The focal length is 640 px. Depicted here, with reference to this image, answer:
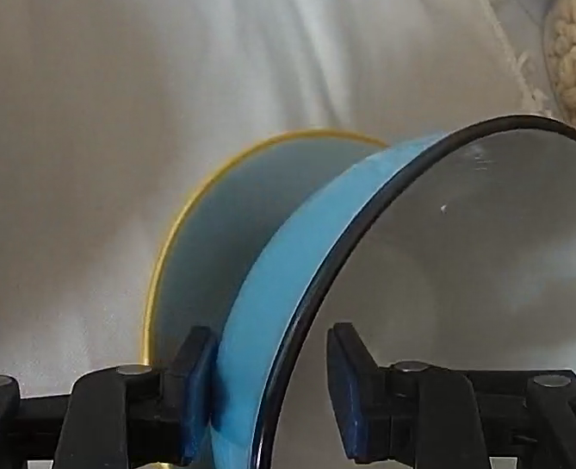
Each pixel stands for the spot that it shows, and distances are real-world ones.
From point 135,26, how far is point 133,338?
13.3 cm

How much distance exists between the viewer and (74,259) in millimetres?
214

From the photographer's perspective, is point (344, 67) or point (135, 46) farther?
point (344, 67)

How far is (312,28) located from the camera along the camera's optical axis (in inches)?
12.76

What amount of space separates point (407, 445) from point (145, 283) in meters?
0.145

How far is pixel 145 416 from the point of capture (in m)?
0.096

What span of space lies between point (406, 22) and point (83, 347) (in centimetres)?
27.5

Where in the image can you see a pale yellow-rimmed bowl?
(201,235)

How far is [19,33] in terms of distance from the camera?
0.228m

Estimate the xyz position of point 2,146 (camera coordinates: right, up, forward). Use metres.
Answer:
(-0.101, 0.030, 0.210)

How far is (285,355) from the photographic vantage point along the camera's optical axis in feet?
0.377

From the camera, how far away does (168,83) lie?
0.261m

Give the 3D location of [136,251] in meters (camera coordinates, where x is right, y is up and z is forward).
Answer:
(-0.055, -0.006, 0.229)

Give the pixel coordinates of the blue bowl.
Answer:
(294,287)

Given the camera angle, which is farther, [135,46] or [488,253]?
[135,46]

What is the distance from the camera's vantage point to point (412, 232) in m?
0.201

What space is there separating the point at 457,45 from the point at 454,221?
0.237 metres

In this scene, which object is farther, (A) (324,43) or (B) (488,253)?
(A) (324,43)

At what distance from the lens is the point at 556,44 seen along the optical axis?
452mm
